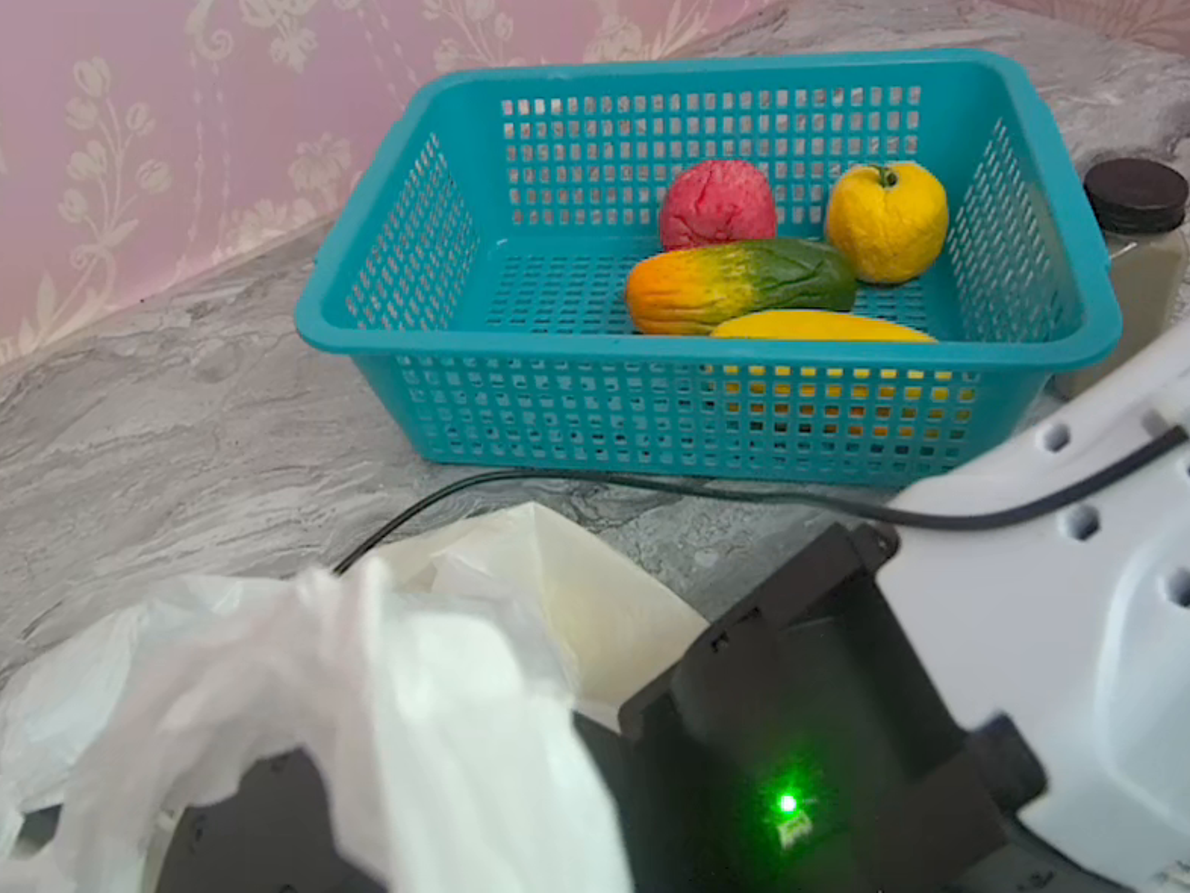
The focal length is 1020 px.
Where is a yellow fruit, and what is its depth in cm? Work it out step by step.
Pixel: (884, 203)
Opposite edges: (825, 229), (947, 219)
Apparent span = sqrt((947 - 825)^2 + (229 - 219)^2) = 122 px
Real span: about 6.5 cm
Depth = focal length * real span / apparent span = 1020 * 6.5 / 122 = 54.3 cm
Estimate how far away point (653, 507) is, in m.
0.498
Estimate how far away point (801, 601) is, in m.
0.209
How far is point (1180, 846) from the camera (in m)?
0.172
